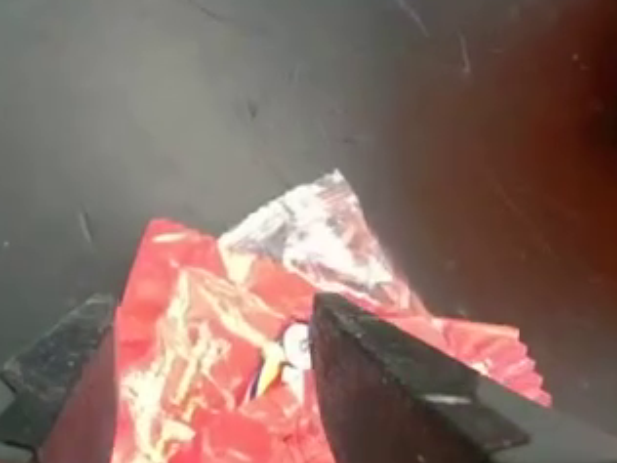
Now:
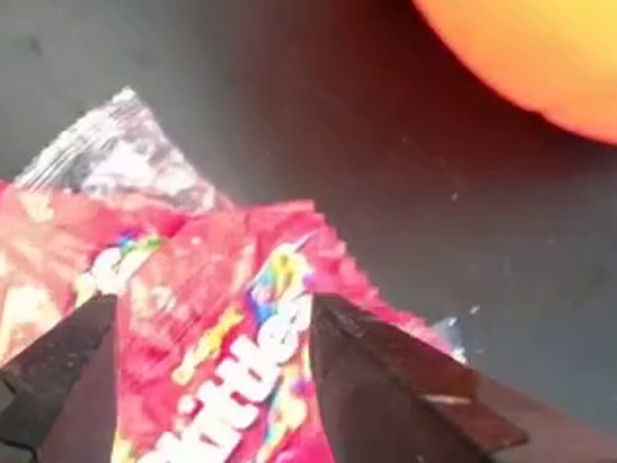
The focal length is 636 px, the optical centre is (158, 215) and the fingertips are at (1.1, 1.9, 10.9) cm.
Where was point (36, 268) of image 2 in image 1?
[228, 326]
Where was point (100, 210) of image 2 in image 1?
[297, 284]
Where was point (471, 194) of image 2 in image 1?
out of view
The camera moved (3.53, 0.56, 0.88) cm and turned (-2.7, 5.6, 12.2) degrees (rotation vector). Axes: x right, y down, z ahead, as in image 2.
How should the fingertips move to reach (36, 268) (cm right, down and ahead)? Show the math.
Same point in image 1: (228, 326)
Lens distortion: small
With the camera's turn undone = (228, 326) rotated by (2.7, -5.6, -12.2) degrees = (184, 284)
Parallax in x = 184 - 36 = 148 px
Pixels from centre = 184 - 158 = 26 px
Depth = (focal length * move right - pixels from centre * move ahead) / parallax = (636 * 3.53 - 26 * 0.88) / 148 = (2245.08 - 22.88) / 148 = 2222.2 / 148 = 15.0 cm
Right of the camera = (x - centre x) * depth / focal length = (36 - 158) * 15.0 / 636 = -2.9 cm
Down from the camera = (y - centre y) * depth / focal length = (268 - 215) * 15.0 / 636 = 1.2 cm
From the fingertips = (right, down, depth) - fingertips = (-2.9, 1.2, 15.0) - (1.1, 1.9, 10.9) = (-4.0, -0.7, 4.1) cm
Between the fingers? no
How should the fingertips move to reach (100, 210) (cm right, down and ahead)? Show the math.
Same point in image 1: (297, 284)
Lens distortion: small
With the camera's turn undone = (297, 284) rotated by (2.7, -5.6, -12.2) degrees = (241, 229)
Parallax in x = 241 - 100 = 141 px
Pixels from centre = 241 - 158 = 83 px
Depth = (focal length * move right - pixels from centre * move ahead) / parallax = (636 * 3.53 - 83 * 0.88) / 141 = (2245.08 - 73.04) / 141 = 2172.04 / 141 = 15.4 cm
Right of the camera = (x - centre x) * depth / focal length = (100 - 158) * 15.4 / 636 = -1.4 cm
Down from the camera = (y - centre y) * depth / focal length = (210 - 215) * 15.4 / 636 = -0.1 cm
From the fingertips = (right, down, depth) - fingertips = (-1.4, -0.1, 15.4) - (1.1, 1.9, 10.9) = (-2.5, -2.0, 4.5) cm
Between the fingers? no
